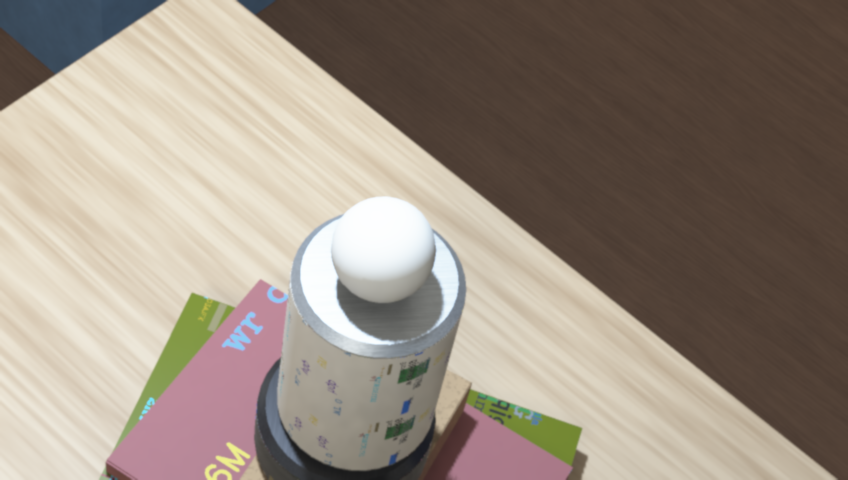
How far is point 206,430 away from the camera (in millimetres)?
828

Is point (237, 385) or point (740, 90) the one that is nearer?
point (237, 385)

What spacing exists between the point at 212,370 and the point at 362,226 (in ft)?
0.755

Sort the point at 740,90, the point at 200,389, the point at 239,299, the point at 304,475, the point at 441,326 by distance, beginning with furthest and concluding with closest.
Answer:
1. the point at 740,90
2. the point at 239,299
3. the point at 200,389
4. the point at 304,475
5. the point at 441,326

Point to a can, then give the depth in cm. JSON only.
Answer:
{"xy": [364, 359], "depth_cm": 66.7}

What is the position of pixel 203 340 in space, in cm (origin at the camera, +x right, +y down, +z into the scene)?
(-11.7, 5.3, 87.1)

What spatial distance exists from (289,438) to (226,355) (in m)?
0.109

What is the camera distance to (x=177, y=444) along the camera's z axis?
32.33 inches

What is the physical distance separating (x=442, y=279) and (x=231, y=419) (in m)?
0.196

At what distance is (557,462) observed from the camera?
0.843 metres

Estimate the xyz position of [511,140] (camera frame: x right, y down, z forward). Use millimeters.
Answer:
(118, -135, 2217)

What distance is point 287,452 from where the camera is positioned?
29.68 inches

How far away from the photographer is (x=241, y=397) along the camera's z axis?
0.841 m

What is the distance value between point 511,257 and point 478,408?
12.0 cm

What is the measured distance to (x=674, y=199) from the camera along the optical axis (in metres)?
2.195

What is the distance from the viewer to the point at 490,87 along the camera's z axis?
89.18 inches

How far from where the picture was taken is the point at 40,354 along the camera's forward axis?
880mm

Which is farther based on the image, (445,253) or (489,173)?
(489,173)
